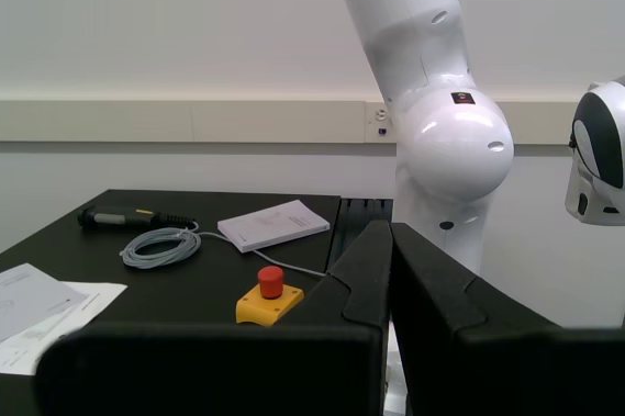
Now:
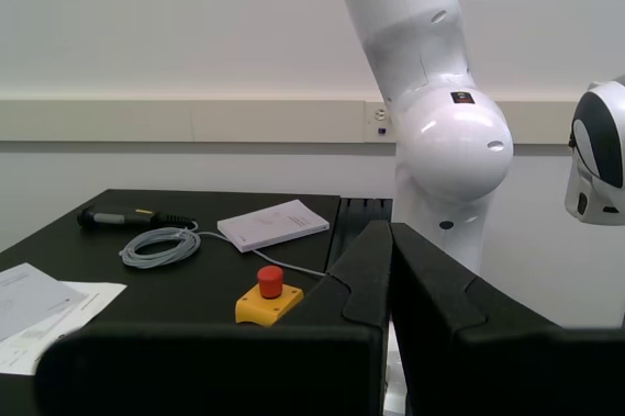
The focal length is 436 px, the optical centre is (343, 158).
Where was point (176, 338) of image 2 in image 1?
on the gripper
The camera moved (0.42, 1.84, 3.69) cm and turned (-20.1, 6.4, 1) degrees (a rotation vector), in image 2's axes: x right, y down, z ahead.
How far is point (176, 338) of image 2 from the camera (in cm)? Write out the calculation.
Same point in image 1: it moves with the camera, so can't triangulate
Depth ≈ 3.8 cm
